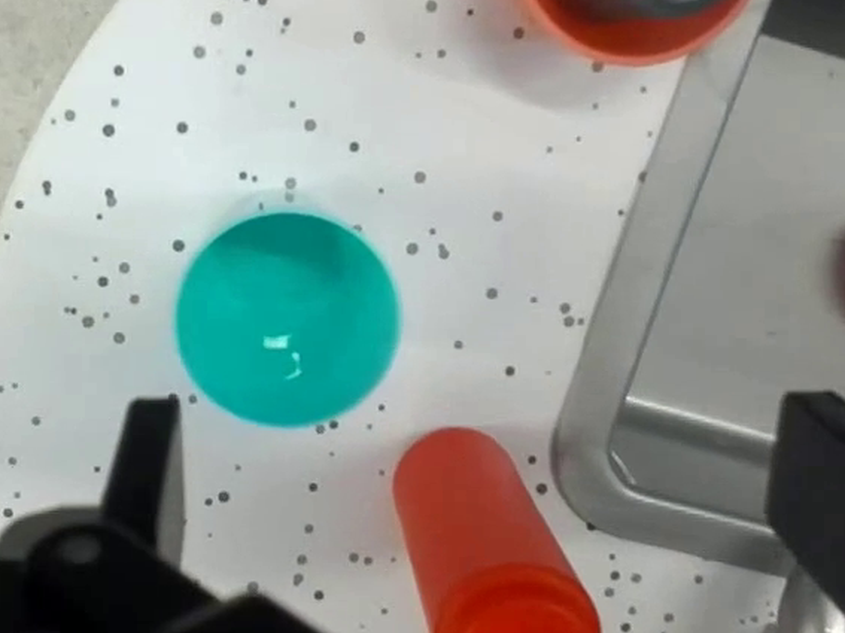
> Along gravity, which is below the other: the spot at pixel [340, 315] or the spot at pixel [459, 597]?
the spot at pixel [340, 315]
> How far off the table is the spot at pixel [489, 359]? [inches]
0.0 inches
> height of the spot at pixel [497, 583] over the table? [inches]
3.5 inches
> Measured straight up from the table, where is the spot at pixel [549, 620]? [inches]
3.8 inches
